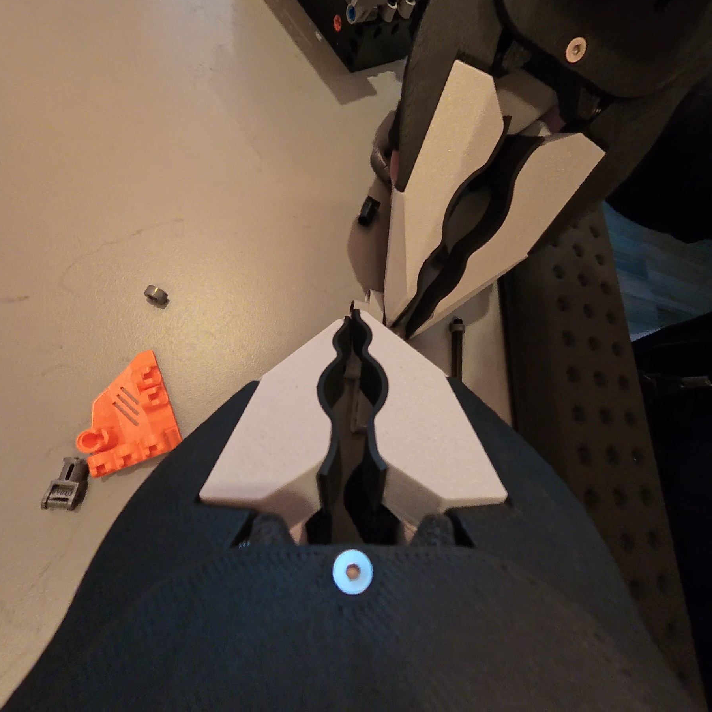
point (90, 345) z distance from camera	12 cm.
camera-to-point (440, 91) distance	10 cm.
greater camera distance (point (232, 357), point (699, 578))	Point (699, 578).
